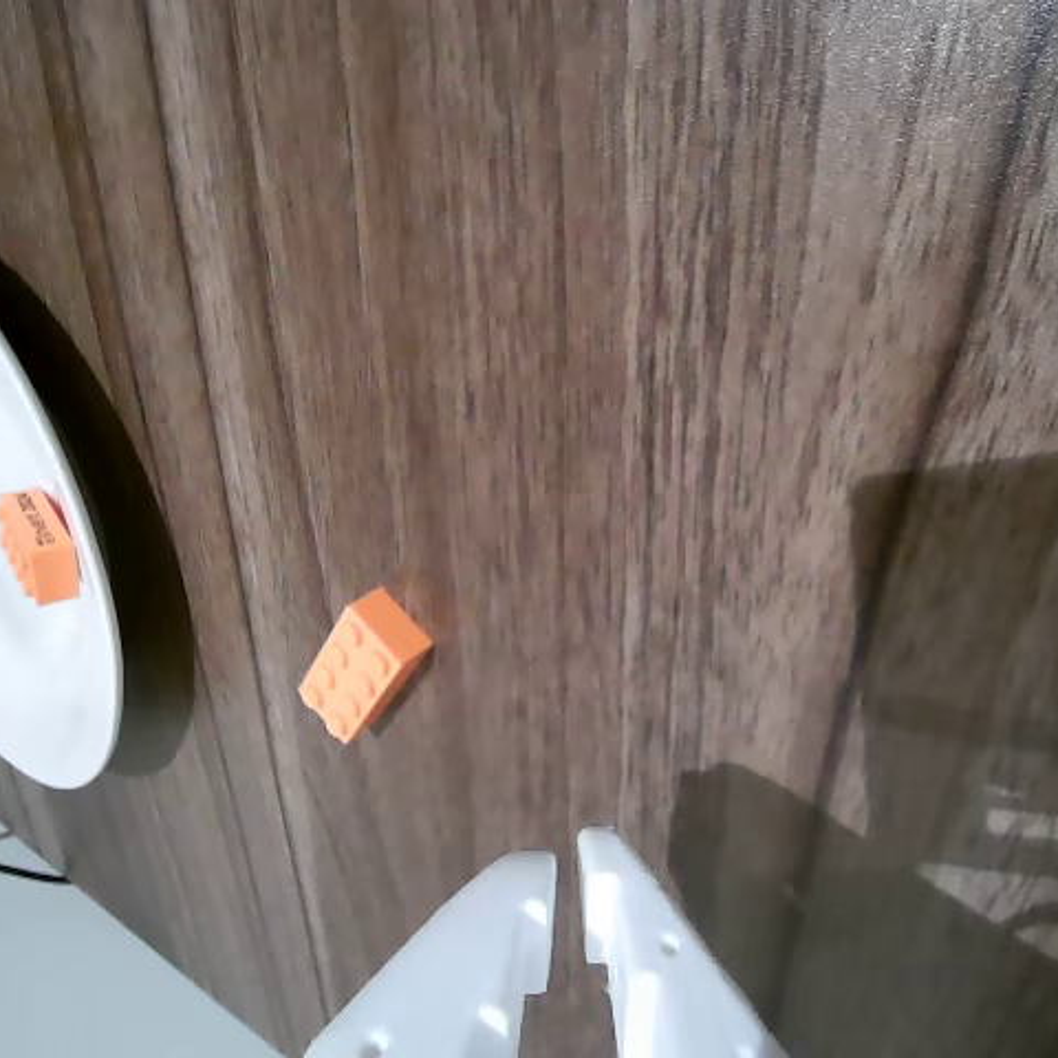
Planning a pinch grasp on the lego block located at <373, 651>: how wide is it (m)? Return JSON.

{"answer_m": 0.020}

